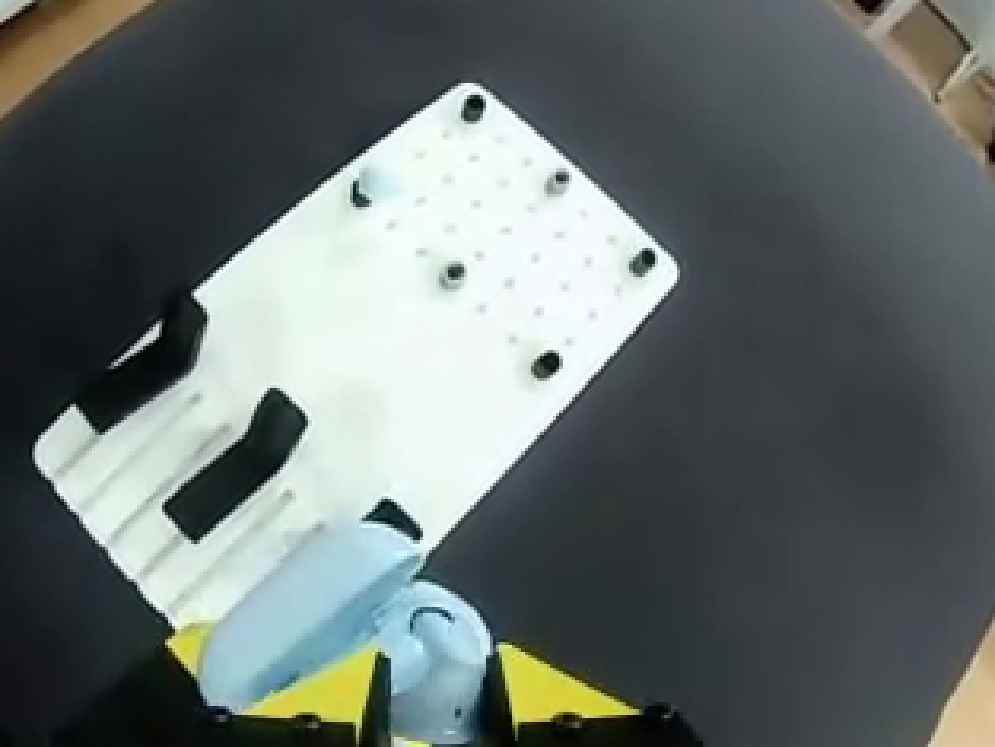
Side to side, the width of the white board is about 15.9 cm.
